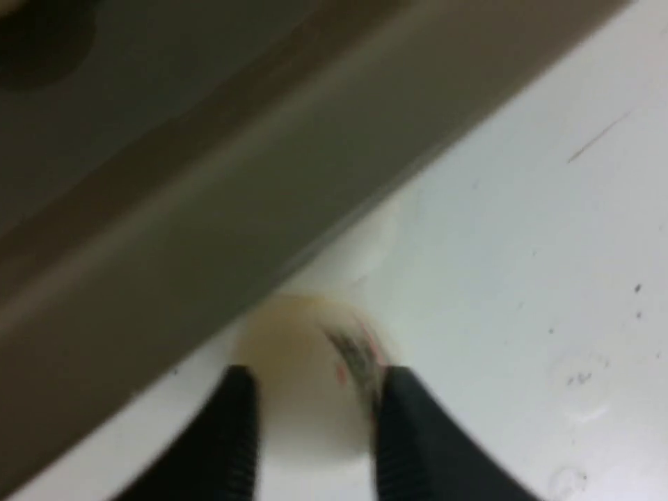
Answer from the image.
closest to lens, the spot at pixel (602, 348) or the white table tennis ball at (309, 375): The white table tennis ball at (309, 375)
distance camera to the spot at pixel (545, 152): 17.2 cm
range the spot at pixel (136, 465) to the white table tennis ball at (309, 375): 5.7 cm
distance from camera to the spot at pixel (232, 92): 14.9 cm
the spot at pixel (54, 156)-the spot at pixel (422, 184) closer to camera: The spot at pixel (54, 156)
